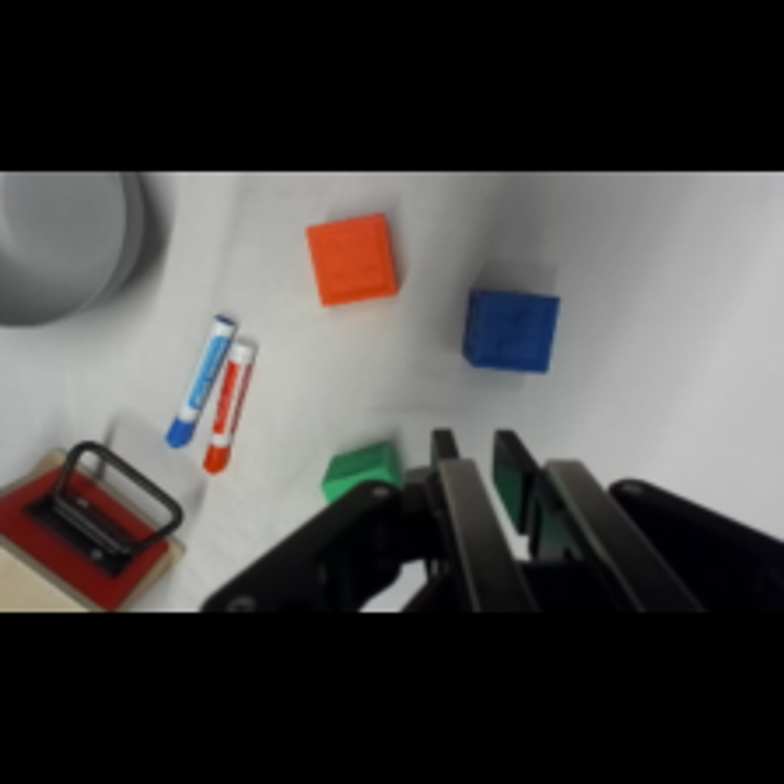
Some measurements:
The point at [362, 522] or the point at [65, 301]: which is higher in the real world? the point at [362, 522]
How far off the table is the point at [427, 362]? 0.00 meters
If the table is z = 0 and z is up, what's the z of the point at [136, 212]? 0.03 meters
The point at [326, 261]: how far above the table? 0.05 meters
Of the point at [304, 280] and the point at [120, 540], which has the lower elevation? the point at [304, 280]
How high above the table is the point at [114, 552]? 0.05 meters
